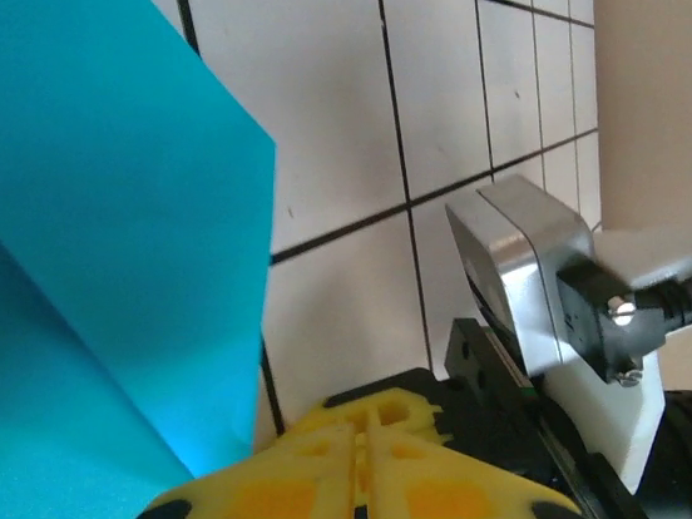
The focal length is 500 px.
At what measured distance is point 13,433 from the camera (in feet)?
0.34

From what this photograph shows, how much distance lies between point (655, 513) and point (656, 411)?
0.134 ft

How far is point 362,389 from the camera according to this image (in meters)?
0.17

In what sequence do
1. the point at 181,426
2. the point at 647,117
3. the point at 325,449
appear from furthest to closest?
the point at 647,117 > the point at 181,426 > the point at 325,449

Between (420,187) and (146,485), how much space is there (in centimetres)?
16.9

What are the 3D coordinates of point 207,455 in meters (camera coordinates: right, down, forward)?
(-0.039, 0.055, 0.137)

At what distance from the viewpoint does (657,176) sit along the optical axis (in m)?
0.55

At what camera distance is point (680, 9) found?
49.6 centimetres

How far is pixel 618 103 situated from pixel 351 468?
1.962 feet

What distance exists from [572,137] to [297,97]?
35.6 centimetres

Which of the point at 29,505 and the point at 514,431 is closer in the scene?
the point at 29,505

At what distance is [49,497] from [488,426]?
4.43 inches

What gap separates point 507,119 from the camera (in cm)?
32.2

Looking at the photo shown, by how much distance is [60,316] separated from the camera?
0.362 feet

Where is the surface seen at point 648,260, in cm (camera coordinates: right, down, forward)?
(6.6, 0.0, 10.6)

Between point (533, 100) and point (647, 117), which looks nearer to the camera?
point (533, 100)

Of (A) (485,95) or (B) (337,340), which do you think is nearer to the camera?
(B) (337,340)

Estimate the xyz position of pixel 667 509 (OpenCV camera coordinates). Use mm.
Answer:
(94, 73, 141)

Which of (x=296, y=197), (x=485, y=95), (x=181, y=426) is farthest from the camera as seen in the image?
(x=485, y=95)

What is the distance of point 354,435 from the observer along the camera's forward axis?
0.08 meters

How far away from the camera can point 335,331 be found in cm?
19.0

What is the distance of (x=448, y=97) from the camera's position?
0.844 ft

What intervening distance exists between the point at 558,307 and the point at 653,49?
539 millimetres
